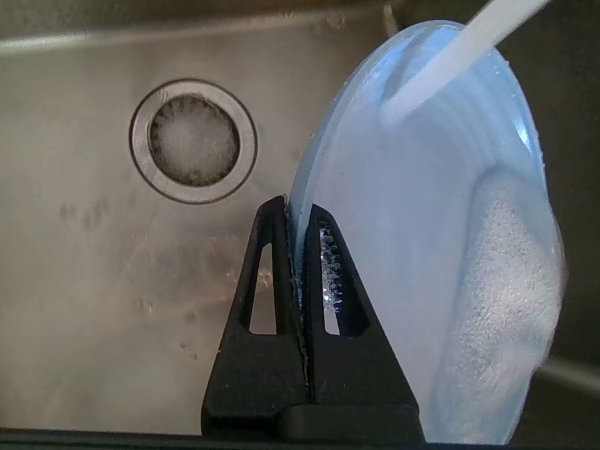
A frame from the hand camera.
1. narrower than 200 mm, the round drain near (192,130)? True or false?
true
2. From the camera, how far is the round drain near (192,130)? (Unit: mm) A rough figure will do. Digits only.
352
